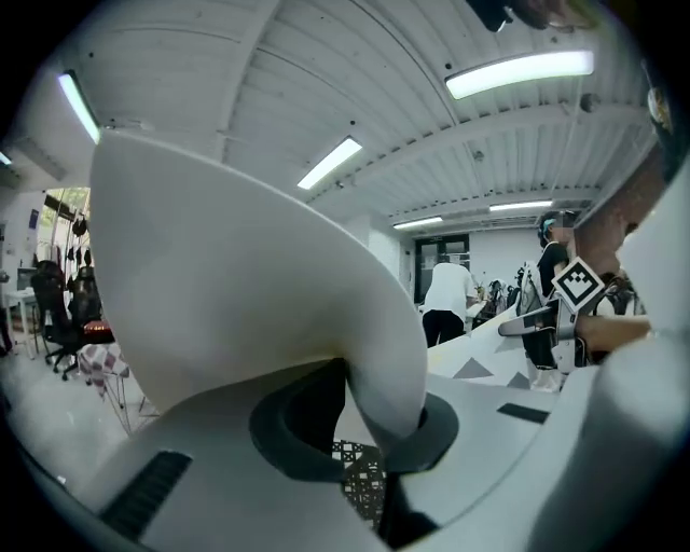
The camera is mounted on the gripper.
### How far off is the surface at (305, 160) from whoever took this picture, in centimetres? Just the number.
230.8

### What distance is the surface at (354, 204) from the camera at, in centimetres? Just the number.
391.5

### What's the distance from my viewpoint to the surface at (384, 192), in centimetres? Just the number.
325.5

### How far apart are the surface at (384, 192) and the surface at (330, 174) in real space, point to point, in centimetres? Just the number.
123.3

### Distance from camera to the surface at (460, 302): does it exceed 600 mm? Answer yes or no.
Yes

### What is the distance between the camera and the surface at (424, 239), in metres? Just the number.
4.680

